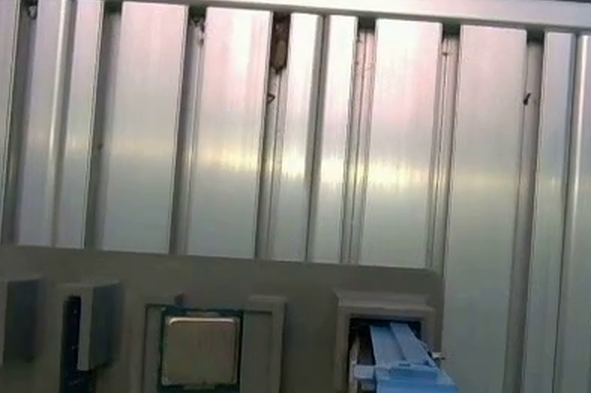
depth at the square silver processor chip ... 25.8 cm.
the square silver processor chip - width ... 3.1 cm.
